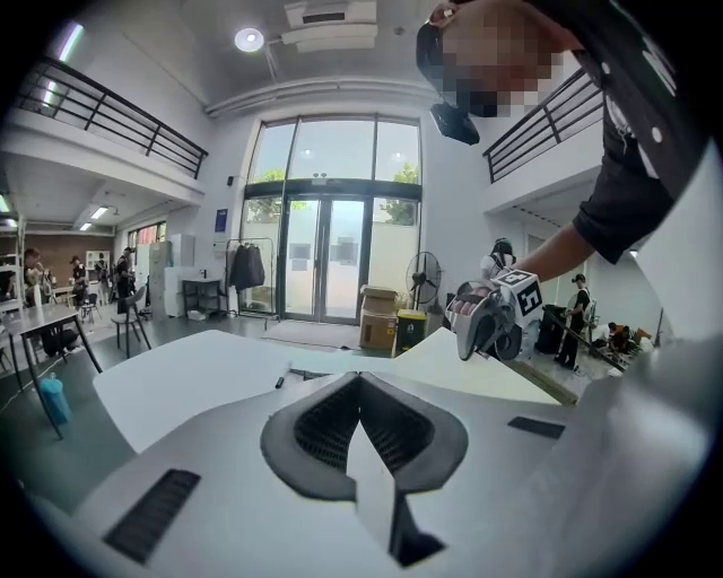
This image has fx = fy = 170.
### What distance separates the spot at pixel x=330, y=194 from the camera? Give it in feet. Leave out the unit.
8.7

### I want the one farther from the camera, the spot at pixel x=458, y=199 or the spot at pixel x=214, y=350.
spot at pixel x=458, y=199

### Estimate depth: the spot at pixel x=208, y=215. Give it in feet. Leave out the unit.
8.1

